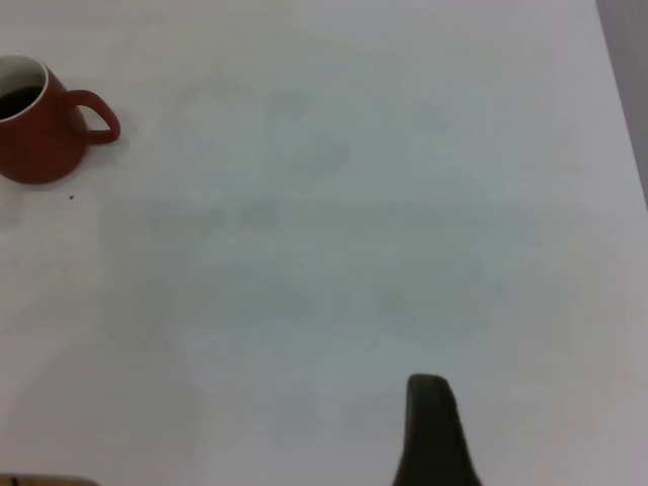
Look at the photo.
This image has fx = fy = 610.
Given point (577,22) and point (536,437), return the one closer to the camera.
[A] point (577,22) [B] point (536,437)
B
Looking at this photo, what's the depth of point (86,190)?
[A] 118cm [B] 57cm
B
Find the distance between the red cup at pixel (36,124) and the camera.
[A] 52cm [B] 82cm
A
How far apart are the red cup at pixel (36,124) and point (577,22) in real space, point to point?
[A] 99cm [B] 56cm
B
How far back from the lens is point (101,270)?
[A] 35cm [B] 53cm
B
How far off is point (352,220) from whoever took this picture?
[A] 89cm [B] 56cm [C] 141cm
B
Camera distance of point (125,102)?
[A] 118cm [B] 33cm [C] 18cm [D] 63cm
D
